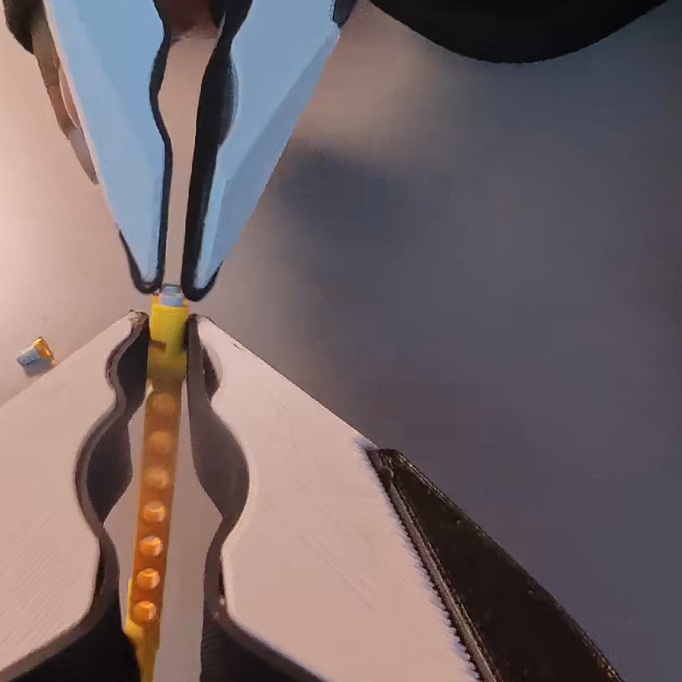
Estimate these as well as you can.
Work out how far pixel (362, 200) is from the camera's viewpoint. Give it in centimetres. Approx. 27.1 cm.
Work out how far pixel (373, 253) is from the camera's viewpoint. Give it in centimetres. Approx. 25.7 cm.
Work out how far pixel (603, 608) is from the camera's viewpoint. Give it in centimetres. Approx. 19.8 cm.
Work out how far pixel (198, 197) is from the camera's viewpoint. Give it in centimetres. Approx. 13.9 cm.
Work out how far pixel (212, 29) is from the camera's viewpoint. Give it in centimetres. Approx. 32.2 cm.
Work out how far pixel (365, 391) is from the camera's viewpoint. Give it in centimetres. Approx. 22.5 cm.
